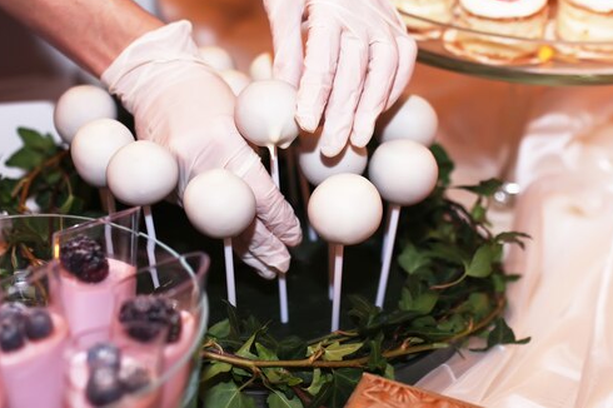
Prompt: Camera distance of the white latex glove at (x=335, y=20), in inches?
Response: ~33 inches

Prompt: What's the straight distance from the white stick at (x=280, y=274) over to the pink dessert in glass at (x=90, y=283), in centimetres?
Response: ~18 centimetres

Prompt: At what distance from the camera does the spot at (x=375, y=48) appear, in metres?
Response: ~0.84 metres

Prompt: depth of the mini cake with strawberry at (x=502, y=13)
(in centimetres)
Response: ~102 centimetres

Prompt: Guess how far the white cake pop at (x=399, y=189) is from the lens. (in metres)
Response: ~0.79 metres

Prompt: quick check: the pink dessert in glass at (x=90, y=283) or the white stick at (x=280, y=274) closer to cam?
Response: the pink dessert in glass

